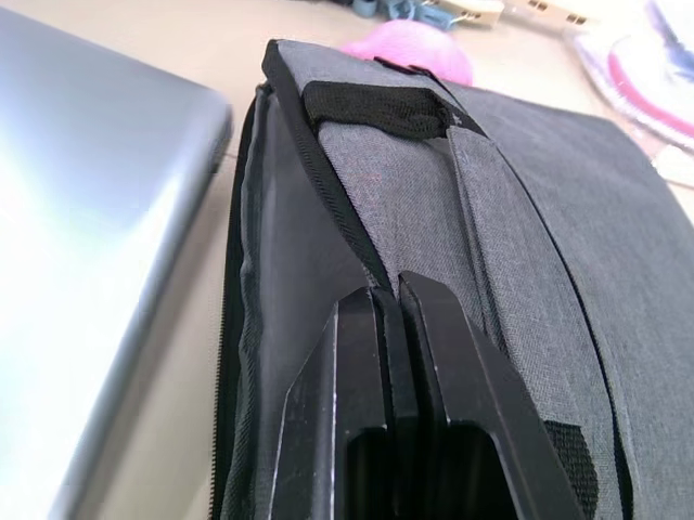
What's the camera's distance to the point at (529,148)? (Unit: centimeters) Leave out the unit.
19.5

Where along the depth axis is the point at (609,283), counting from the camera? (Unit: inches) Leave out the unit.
5.9

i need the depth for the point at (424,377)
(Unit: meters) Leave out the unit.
0.063

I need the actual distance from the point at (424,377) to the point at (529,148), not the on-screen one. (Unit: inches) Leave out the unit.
6.5

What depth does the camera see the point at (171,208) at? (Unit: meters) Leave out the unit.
0.182

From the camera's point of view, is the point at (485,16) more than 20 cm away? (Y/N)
Y

